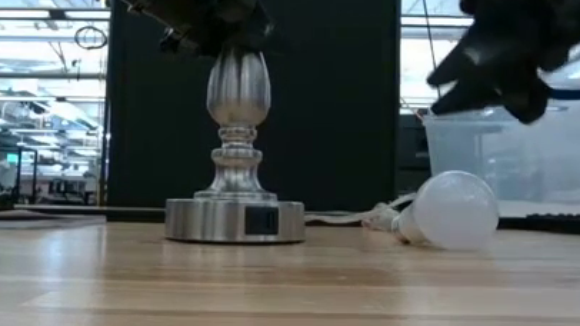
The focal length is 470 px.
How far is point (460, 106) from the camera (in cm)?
39.3
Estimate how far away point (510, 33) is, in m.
0.344
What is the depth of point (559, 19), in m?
0.346
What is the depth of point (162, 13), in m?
0.400
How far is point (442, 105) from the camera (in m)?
0.399
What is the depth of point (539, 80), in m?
0.412
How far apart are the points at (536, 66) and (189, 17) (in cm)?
29.0
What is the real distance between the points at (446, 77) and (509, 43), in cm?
4.7
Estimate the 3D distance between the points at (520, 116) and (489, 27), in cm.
12.2
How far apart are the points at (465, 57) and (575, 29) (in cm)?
7.8
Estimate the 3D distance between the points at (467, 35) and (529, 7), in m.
0.044
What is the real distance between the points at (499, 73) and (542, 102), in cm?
4.7
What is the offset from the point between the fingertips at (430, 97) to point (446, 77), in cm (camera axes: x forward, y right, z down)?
-2.5, 0.2, -1.2
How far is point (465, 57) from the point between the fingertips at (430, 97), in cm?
4.3
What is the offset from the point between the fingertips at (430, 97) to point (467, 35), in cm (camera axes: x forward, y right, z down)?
-2.7, 1.8, -4.5
